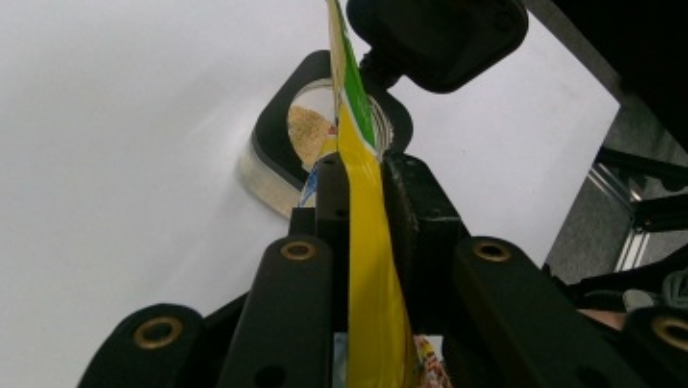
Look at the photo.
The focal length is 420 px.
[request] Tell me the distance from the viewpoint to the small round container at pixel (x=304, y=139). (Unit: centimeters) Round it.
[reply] It's about 29 centimeters away.
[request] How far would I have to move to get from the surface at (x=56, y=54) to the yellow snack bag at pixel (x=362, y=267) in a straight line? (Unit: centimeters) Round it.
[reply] Roughly 26 centimeters in a straight line.
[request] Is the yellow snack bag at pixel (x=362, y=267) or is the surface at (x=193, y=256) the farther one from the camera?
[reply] The surface at (x=193, y=256) is more distant.
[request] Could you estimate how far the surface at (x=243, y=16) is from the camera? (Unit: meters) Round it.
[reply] That's 0.30 meters.
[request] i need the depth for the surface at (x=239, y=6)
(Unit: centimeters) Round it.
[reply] Close to 30 centimeters.
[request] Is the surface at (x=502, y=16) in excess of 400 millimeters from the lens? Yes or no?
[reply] No.
